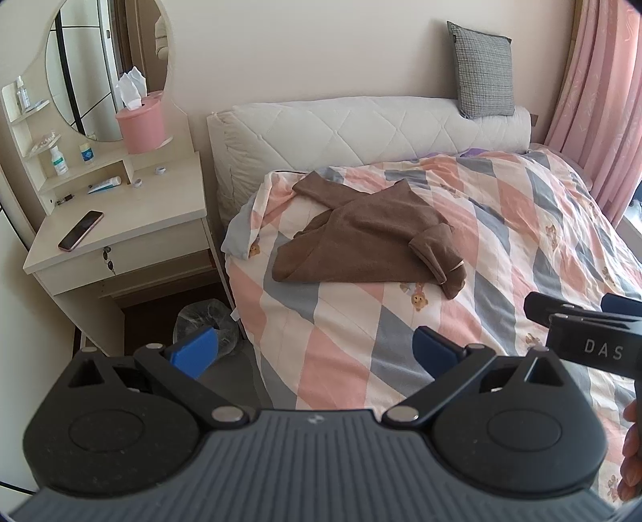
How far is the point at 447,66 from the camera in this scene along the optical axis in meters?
0.898

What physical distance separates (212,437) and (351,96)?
40.51 inches

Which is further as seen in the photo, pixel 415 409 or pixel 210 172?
pixel 210 172

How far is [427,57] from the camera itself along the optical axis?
2.809ft

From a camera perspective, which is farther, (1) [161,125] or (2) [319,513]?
(1) [161,125]

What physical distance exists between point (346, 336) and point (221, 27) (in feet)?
2.719

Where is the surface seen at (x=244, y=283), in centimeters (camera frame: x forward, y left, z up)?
(63.5, 15.5, -4.4)

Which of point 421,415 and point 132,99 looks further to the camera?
point 132,99

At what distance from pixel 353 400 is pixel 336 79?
2.916 ft

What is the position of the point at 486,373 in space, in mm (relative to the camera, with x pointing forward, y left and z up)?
(78, -53, -34)

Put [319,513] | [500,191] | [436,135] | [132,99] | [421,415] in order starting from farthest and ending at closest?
[436,135] > [500,191] > [132,99] > [421,415] > [319,513]

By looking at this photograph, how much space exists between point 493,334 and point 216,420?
0.663 m

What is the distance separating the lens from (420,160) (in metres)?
0.862

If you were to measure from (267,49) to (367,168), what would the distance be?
46.4 cm

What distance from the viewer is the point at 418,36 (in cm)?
79.0

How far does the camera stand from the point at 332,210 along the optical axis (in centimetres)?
63.2

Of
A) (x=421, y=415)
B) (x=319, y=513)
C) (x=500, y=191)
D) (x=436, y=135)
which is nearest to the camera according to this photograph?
(x=319, y=513)

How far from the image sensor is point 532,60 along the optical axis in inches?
37.73

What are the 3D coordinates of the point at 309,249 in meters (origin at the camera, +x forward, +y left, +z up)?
(0.584, 0.013, 0.026)

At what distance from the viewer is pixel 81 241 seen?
0.592 metres

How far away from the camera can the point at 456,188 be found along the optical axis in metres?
0.753

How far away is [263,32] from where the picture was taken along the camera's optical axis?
65.8 centimetres

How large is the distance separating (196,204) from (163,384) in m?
0.679
